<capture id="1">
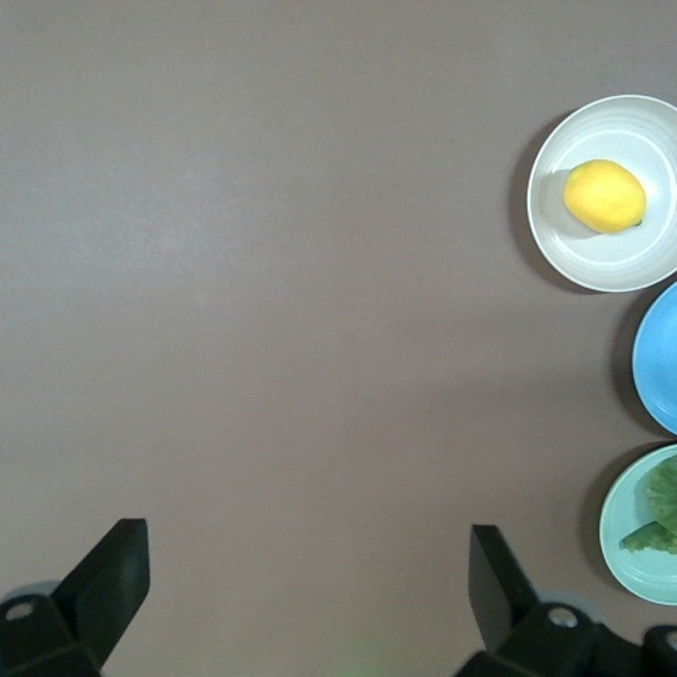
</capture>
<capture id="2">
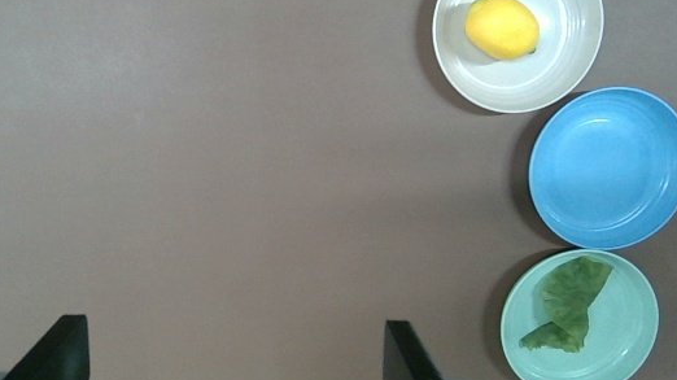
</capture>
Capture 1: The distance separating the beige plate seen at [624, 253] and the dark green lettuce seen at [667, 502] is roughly 29.2 centimetres.
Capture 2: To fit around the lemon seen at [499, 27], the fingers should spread 8.1 centimetres.
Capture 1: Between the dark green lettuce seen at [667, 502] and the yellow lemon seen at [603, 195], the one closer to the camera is the yellow lemon.
